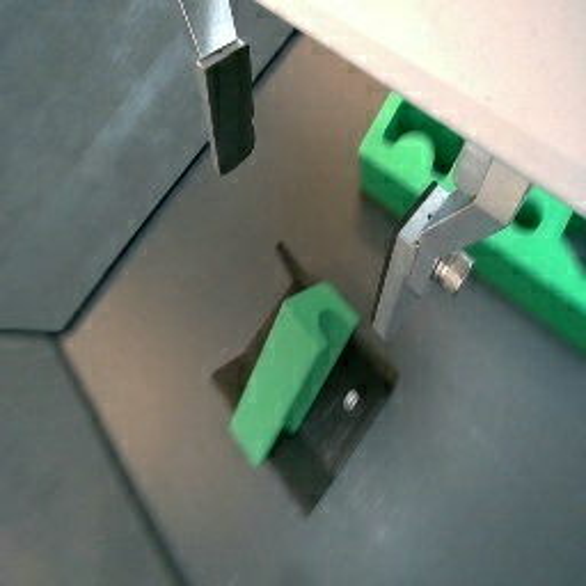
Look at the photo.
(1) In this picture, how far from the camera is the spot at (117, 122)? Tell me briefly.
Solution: Roughly 38.0cm.
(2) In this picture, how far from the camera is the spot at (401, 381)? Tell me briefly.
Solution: Roughly 31.5cm.
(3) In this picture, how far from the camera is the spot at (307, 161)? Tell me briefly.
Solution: Roughly 38.3cm.
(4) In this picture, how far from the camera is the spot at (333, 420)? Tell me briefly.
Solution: Roughly 31.3cm.
